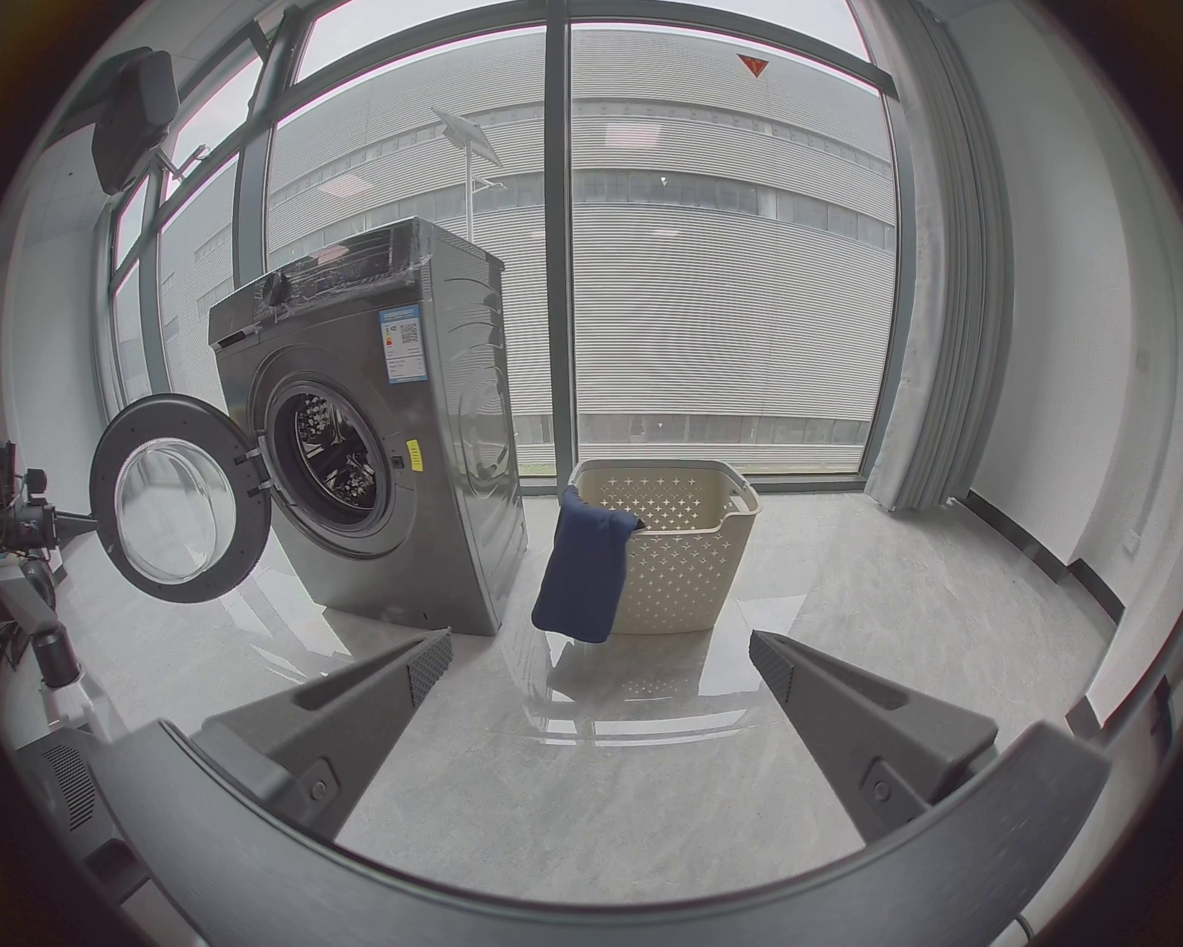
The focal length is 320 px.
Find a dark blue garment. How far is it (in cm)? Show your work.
Position in the image: (581, 590)
Endpoints: (550, 556), (625, 578)
Apparent size = sqrt((625 - 550)^2 + (578 - 556)^2) = 78 px
Real size: about 14.1 cm
Depth = focal length * real size / apparent size = 320 * 14.1 / 78 = 57.8 cm
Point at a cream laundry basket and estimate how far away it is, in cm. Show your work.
Position in the image: (696, 508)
Endpoints: (665, 460), (665, 632)
Apparent size = 632 - 460 = 172 px
Real size: about 41.3 cm
Depth = focal length * real size / apparent size = 320 * 41.3 / 172 = 76.8 cm
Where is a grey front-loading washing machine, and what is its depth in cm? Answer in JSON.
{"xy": [363, 356], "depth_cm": 41.1}
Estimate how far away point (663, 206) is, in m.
0.916
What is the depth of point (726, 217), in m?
0.918
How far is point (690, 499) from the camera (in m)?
0.803
